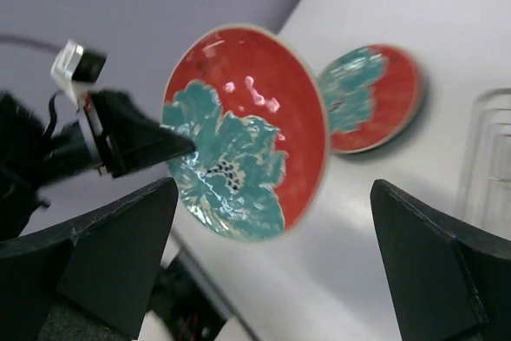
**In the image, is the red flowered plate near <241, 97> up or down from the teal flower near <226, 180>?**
up

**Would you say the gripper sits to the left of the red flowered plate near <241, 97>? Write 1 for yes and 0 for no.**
0

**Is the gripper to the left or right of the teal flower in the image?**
right

